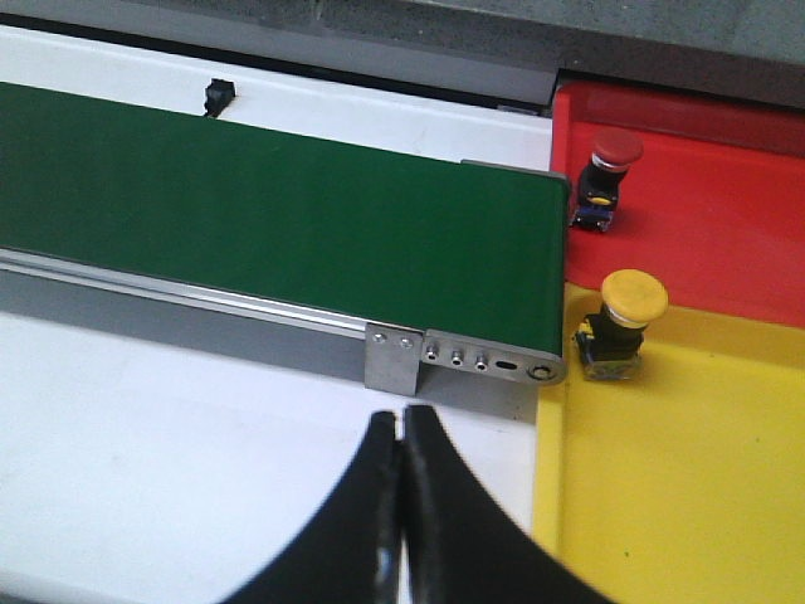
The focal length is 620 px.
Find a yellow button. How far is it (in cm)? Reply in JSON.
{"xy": [635, 298], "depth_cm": 35.9}
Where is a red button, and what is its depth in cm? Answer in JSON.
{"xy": [616, 145], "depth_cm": 44.7}
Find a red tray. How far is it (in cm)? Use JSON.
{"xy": [711, 208], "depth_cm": 52.2}
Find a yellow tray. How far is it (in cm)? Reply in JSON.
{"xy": [669, 483], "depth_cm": 36.7}
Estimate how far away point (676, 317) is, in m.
0.418
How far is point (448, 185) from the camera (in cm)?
42.4
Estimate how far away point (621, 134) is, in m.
0.456
